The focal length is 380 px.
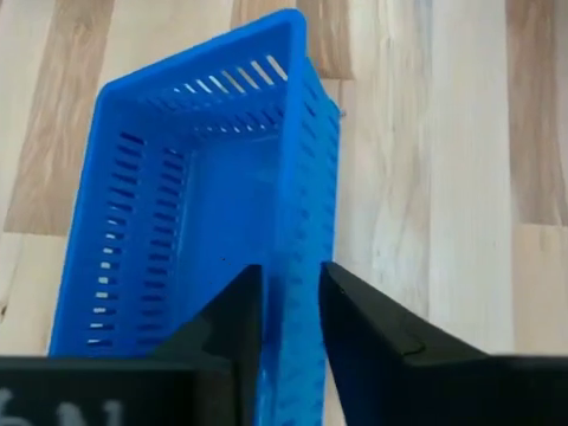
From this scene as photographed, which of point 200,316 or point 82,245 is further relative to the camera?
point 82,245

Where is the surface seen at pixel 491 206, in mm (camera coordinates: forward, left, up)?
(224, -115, 4)

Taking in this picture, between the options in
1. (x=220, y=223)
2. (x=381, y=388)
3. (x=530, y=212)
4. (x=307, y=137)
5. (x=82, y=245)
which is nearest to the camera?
(x=381, y=388)

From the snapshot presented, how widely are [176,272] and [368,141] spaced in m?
0.135

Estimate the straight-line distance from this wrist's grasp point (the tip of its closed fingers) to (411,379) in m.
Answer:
0.055

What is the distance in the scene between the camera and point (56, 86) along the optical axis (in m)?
0.252

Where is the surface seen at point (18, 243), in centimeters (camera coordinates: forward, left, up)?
(22.9, 16.9, -1.9)

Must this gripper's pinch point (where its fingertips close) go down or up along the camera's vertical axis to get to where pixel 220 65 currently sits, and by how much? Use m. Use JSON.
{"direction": "up", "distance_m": 0.080}

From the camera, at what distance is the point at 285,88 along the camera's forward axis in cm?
16.6

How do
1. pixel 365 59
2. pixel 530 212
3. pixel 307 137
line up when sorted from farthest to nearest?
pixel 365 59 > pixel 530 212 > pixel 307 137

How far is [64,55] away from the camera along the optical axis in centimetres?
25.8

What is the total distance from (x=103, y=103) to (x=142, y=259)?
0.077 metres

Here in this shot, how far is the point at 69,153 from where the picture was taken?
0.241m

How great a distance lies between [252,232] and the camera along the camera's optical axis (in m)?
0.190

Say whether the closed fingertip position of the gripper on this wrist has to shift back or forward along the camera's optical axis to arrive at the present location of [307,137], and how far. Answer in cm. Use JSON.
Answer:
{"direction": "forward", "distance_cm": 2.5}

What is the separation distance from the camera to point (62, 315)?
150 mm

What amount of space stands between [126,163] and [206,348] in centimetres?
14.3

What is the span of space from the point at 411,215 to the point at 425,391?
0.180m

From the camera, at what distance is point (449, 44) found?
0.247 m

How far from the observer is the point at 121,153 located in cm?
17.7

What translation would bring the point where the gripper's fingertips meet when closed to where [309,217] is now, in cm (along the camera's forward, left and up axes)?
(3.0, -0.8, 1.8)

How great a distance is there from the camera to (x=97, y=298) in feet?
0.541

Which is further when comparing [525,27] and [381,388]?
[525,27]

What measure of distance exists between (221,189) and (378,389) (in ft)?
0.498

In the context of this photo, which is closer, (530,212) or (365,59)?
(530,212)

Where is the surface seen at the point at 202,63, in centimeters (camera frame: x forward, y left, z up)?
(15.7, 3.4, 6.2)
